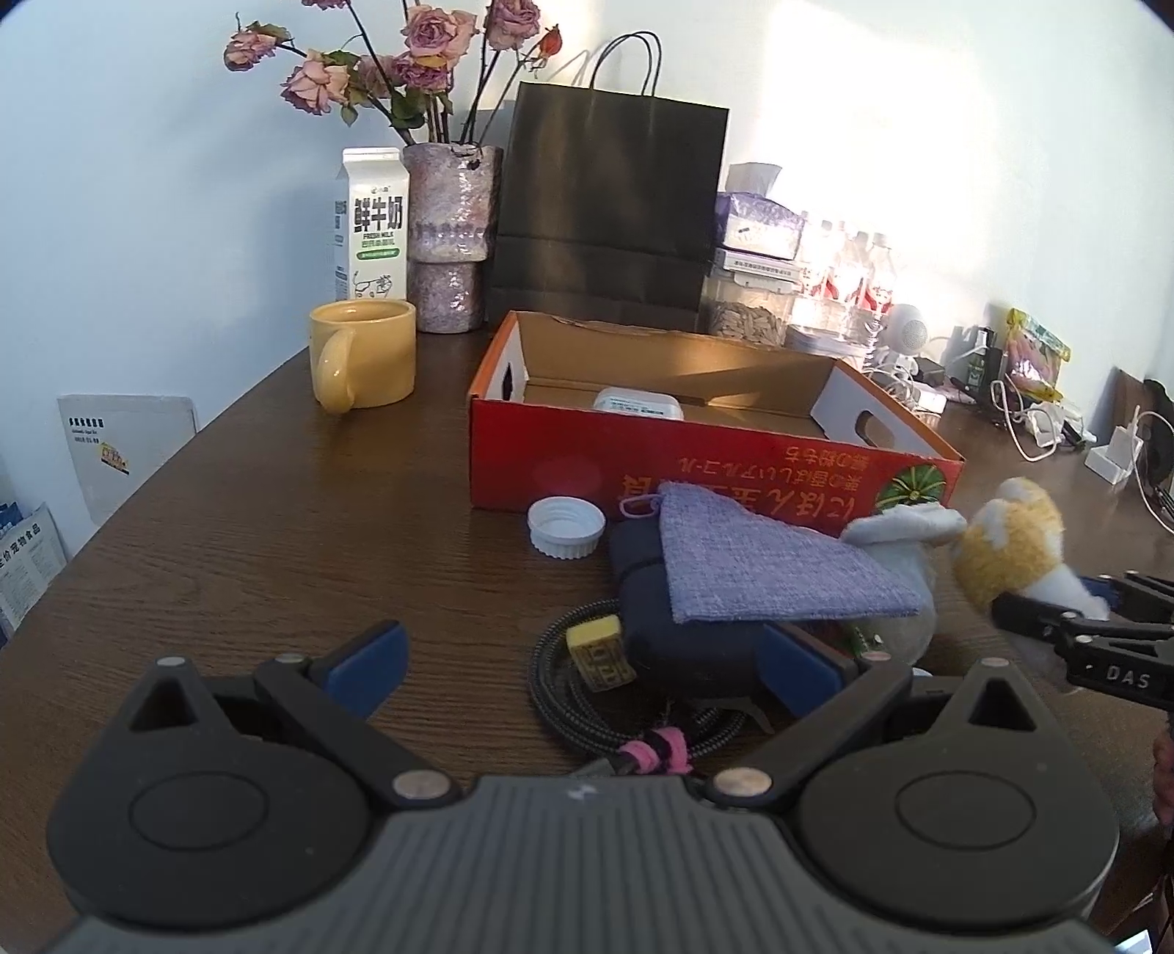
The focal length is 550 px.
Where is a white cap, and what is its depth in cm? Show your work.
Position in the image: (566, 524)
Edges: (527, 528), (604, 528)
Size in the image = 604 - 527 = 77 px
Real size ≈ 4.1 cm
Depth = focal length × real size / size in the image = 550 × 4.1 / 77 = 29.3 cm
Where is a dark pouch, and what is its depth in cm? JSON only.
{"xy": [661, 646], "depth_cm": 17.6}
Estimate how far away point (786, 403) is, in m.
0.529
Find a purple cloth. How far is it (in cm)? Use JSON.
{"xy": [764, 564], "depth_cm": 21.8}
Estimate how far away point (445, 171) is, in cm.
54.0
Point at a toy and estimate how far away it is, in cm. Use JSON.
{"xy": [1008, 544], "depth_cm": 21.2}
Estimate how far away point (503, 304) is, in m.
0.639
